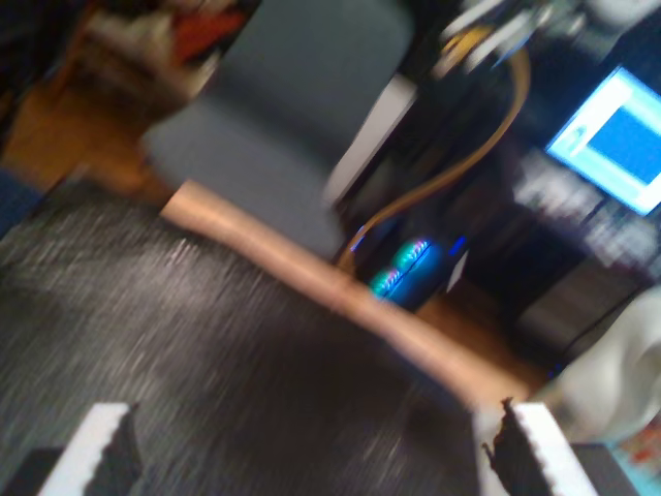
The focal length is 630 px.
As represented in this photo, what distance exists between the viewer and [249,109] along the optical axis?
1732 millimetres

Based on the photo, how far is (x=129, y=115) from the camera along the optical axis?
2425 mm

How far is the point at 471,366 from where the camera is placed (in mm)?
936

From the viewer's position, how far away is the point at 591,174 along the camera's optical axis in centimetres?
236.3

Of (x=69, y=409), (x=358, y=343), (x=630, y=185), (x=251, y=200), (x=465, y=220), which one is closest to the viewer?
(x=69, y=409)

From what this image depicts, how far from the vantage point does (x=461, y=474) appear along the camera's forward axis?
623 mm

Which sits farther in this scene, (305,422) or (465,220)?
(465,220)

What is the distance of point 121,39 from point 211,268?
175.7 cm

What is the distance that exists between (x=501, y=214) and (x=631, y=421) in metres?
2.194

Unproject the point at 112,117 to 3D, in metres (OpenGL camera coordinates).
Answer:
(-0.812, 0.501, -2.345)

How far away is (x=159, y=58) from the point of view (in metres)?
2.050

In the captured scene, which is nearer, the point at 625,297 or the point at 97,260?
the point at 97,260

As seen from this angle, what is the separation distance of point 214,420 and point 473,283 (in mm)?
2676

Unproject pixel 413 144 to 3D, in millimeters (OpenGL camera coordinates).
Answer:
(401, 533, -3092)

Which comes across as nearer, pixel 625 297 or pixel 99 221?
pixel 99 221

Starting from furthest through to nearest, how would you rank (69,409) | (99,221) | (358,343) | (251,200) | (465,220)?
(465,220) > (251,200) > (358,343) > (99,221) > (69,409)

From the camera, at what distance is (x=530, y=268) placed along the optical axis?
9.923 ft

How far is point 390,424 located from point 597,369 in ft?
0.794

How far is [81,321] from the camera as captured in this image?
0.503 metres

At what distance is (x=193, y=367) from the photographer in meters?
0.529

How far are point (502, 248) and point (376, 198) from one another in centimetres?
87.1

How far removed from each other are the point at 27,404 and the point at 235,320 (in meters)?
0.204

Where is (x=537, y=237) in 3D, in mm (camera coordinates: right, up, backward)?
(934, 71, -2872)
